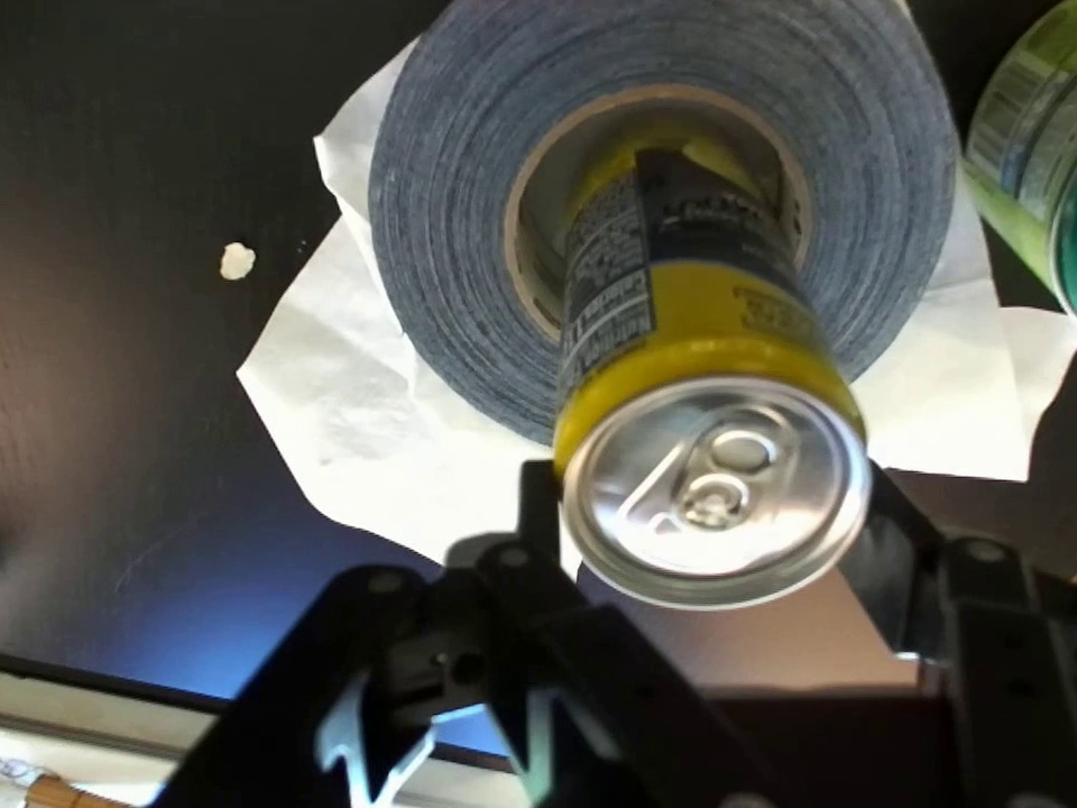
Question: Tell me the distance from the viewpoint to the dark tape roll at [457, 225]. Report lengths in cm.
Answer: around 22 cm

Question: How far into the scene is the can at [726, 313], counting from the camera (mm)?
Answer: around 138 mm

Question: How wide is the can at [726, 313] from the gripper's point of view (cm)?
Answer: around 5 cm

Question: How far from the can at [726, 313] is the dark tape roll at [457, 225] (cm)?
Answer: around 11 cm

